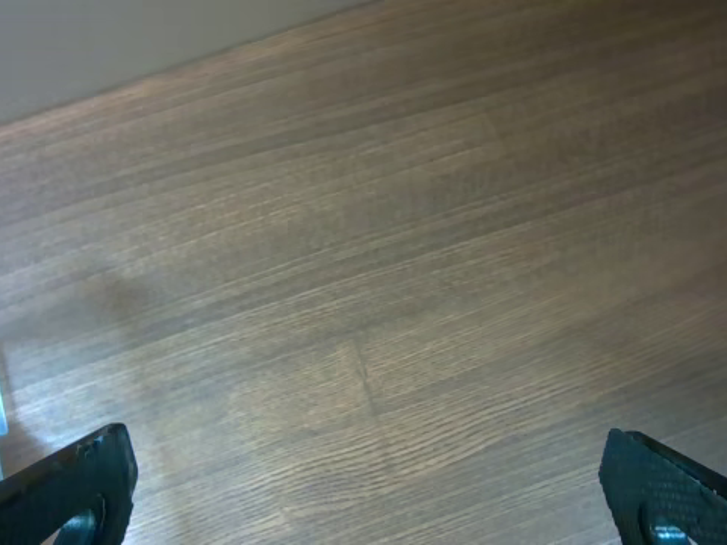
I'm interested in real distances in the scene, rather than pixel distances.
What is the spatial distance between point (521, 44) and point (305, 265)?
27.5 cm

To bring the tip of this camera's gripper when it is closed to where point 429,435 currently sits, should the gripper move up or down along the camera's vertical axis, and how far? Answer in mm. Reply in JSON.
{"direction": "down", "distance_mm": 73}

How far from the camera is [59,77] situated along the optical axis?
1.344 ft

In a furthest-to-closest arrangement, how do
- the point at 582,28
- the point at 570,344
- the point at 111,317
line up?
the point at 582,28, the point at 111,317, the point at 570,344

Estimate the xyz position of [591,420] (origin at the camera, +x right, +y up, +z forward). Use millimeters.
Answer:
(152, -98, 321)

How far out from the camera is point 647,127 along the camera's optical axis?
0.392 metres

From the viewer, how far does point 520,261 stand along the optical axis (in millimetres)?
361

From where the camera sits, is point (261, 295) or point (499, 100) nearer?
point (261, 295)

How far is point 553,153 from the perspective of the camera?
0.389 metres

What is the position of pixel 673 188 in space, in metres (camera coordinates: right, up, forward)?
(0.243, 0.066, 0.373)

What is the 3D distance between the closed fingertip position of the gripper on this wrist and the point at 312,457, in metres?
0.248

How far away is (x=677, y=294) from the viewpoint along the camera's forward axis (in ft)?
1.133

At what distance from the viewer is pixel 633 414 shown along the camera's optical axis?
0.320 meters

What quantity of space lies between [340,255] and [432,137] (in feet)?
0.415

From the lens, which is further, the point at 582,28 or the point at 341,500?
the point at 582,28

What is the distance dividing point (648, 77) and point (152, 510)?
505 mm

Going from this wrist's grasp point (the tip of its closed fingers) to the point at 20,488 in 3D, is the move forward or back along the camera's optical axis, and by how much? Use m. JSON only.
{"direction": "back", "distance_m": 0.027}

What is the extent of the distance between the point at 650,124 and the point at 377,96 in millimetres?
227

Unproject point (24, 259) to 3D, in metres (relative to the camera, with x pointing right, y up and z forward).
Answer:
(-0.260, 0.010, 0.384)

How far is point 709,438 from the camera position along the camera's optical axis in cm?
31.2

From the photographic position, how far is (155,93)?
430mm

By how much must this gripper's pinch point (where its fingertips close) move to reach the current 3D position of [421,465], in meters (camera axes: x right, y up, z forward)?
(0.035, -0.091, 0.223)

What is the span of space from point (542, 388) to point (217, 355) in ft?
0.744

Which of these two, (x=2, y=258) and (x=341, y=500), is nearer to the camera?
(x=341, y=500)

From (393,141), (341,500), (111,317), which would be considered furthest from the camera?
(393,141)

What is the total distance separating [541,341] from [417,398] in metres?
0.096

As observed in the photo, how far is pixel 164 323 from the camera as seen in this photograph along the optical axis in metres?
0.361
